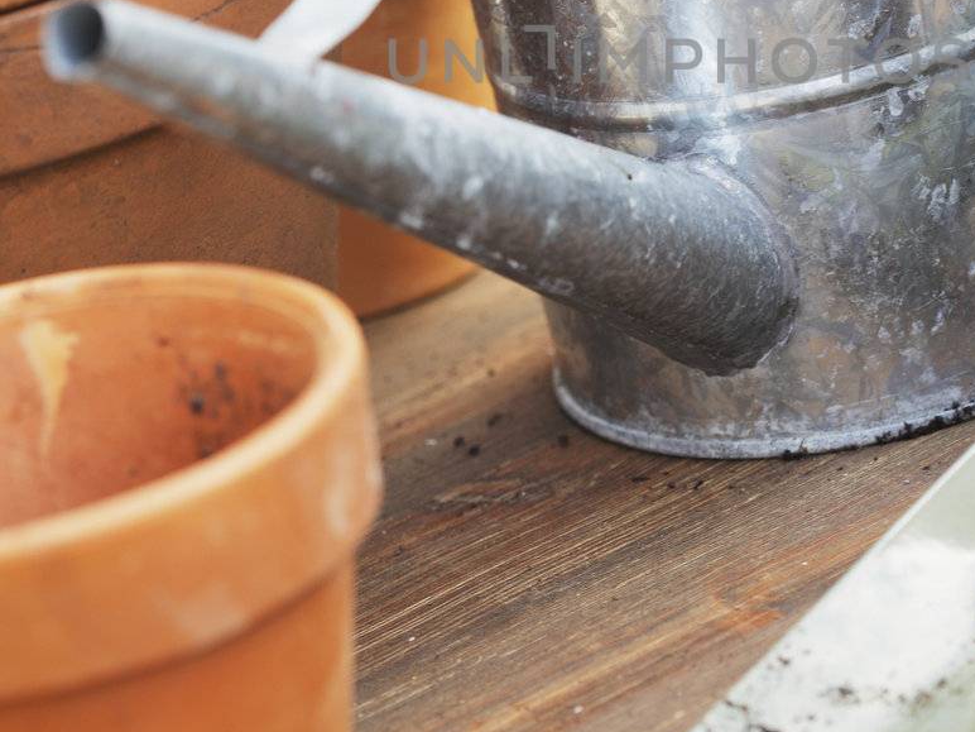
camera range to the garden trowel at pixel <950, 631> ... 0.744 m
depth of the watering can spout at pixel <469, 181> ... 0.726 m
